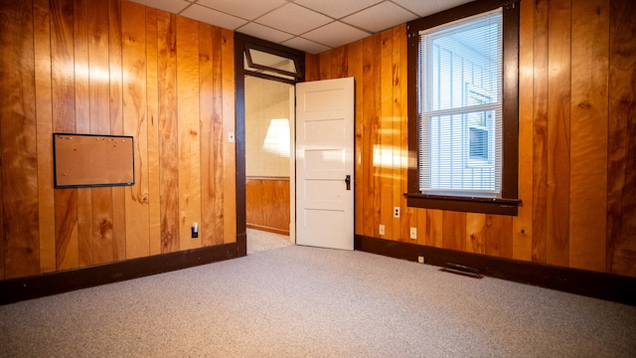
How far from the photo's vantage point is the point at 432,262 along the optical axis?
371 centimetres

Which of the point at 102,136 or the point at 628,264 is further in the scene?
the point at 102,136

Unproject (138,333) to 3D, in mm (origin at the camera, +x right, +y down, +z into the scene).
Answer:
(-1142, 984, 2154)

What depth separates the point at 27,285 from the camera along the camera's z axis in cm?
276

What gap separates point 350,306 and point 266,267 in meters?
1.38

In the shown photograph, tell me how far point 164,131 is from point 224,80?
3.15 feet

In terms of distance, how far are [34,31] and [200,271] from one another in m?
2.57

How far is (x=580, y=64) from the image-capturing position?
275 cm

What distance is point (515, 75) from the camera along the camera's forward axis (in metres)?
3.10

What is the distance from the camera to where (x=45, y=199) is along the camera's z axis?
113 inches

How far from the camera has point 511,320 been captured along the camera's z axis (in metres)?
2.30

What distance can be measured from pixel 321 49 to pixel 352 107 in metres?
1.03

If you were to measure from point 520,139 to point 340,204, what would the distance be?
219cm

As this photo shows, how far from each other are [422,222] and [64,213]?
351cm

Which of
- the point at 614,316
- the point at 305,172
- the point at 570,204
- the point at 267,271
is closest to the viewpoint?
the point at 614,316

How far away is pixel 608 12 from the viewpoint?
8.61 ft

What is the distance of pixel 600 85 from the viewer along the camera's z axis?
8.75ft

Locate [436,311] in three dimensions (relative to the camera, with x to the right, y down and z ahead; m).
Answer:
(0.86, 0.96, 2.46)

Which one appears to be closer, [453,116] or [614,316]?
[614,316]

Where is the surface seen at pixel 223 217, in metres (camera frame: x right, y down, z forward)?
(-1.13, 0.45, 4.02)

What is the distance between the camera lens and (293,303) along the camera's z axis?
2633 mm

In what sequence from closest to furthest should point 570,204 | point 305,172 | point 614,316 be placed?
point 614,316 → point 570,204 → point 305,172
